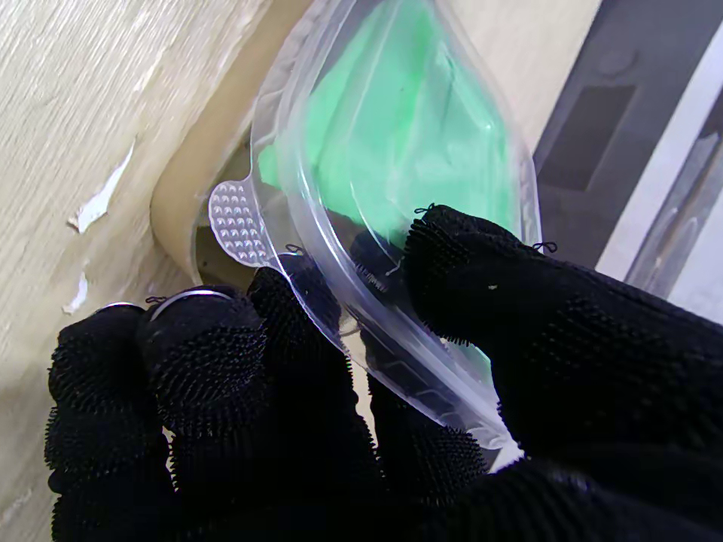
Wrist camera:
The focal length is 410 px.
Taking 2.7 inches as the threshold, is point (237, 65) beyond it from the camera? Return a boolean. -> True
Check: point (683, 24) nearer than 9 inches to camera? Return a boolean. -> False
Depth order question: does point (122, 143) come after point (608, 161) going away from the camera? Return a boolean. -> False
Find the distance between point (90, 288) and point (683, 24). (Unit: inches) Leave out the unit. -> 21.7
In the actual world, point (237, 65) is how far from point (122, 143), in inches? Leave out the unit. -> 2.2
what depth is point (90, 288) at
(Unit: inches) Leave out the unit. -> 6.1
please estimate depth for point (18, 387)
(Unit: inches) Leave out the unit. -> 5.8
